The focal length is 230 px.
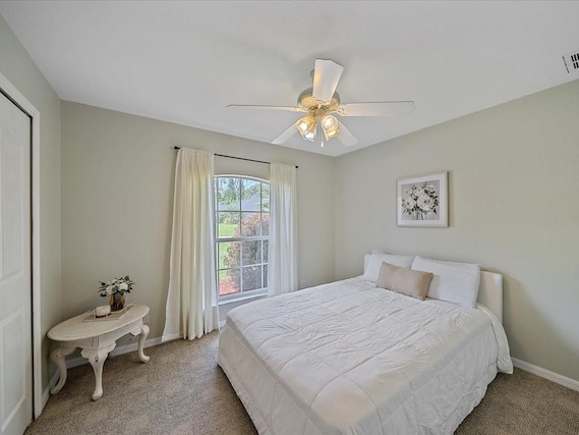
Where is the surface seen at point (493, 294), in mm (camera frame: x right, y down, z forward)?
(2023, 765, 2200)

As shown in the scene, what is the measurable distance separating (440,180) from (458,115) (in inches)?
28.7

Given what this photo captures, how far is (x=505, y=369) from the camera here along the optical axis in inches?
77.0

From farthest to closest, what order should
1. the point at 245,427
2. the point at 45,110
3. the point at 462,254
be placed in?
the point at 462,254 > the point at 45,110 > the point at 245,427

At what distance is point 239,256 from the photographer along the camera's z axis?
11.4 ft

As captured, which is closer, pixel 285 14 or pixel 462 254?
pixel 285 14

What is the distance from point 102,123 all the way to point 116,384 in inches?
97.7

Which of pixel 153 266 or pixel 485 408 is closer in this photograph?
pixel 485 408

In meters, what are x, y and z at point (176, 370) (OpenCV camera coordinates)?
(-1.05, 1.45, 2.29)

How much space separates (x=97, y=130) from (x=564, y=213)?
447 cm

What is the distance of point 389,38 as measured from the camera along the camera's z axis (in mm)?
1453

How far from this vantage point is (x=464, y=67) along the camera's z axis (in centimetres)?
171

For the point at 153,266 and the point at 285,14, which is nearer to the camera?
the point at 285,14

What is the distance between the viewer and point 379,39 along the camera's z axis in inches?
57.6

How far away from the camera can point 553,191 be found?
1.95 m

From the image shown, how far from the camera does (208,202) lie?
3.02 metres

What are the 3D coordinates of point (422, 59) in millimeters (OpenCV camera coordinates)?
(972, -1140, 1639)

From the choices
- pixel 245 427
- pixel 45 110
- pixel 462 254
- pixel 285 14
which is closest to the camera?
pixel 285 14

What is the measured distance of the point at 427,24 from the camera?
1345 millimetres

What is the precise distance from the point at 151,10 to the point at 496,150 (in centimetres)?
308

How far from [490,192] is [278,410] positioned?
2744 mm

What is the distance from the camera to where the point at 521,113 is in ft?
6.93

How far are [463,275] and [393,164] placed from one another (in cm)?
168
